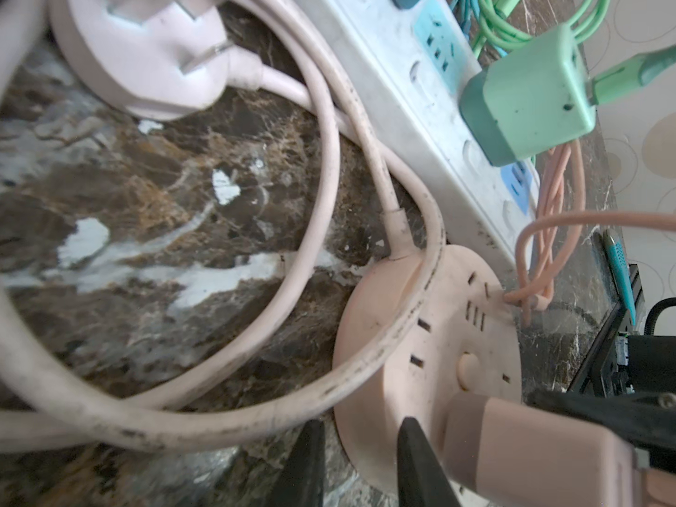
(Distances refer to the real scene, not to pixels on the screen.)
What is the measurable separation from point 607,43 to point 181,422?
806 millimetres

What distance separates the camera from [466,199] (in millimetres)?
145

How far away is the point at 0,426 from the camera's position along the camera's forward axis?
6.4cm

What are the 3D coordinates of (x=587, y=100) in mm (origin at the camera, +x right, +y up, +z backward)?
(105, 60, -125)

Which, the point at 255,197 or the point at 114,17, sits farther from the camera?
the point at 255,197

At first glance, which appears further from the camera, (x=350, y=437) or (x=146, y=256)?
(x=350, y=437)

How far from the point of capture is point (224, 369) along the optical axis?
0.290 ft

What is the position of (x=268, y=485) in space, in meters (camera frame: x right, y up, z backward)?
(-0.022, -0.069, -0.100)

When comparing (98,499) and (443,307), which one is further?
(443,307)

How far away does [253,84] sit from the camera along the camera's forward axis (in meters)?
0.11

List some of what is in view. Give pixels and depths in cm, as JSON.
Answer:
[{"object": "round pink socket", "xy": [439, 328], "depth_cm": 11.5}, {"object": "plug", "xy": [541, 454], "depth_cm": 7.8}]

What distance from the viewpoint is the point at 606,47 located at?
1.780ft

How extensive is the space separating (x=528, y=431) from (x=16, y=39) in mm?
153

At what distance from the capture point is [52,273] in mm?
78

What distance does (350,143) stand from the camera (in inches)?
5.61

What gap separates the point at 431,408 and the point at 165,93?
0.387 ft

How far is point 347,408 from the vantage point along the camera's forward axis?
109mm

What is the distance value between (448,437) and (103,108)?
0.14 meters
